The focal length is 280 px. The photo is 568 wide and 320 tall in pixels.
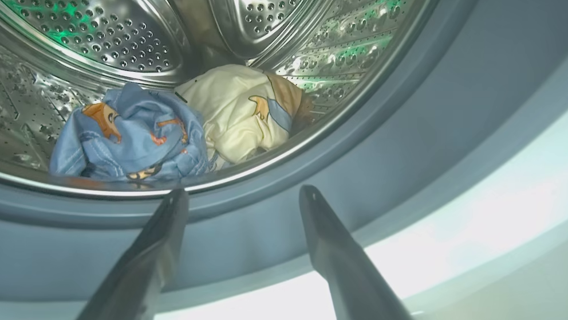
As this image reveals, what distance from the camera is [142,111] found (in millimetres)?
233

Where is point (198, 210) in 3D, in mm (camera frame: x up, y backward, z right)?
(-37, -200, -61)

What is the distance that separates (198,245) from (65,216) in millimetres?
88

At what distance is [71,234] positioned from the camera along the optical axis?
0.16 m

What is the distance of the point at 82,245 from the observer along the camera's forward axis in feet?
0.51

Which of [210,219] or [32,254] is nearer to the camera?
[32,254]

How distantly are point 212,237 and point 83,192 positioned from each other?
99 mm

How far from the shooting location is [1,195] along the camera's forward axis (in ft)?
0.48

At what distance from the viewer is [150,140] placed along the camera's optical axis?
21.6 centimetres

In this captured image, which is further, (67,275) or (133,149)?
(133,149)

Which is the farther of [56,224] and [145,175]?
[145,175]

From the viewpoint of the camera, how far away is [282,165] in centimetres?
20.9

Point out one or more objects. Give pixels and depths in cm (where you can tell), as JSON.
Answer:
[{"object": "light blue printed garment", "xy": [131, 139], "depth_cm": 21.5}, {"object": "steel drum", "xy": [57, 19]}, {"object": "grey-blue gasket", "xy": [401, 133]}]

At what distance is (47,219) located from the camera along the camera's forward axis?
0.15 m

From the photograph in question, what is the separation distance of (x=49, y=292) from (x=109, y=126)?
135mm

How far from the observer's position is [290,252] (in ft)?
0.52

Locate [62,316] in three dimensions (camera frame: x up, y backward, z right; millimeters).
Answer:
(-77, -124, -107)

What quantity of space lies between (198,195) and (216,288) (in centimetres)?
8.2
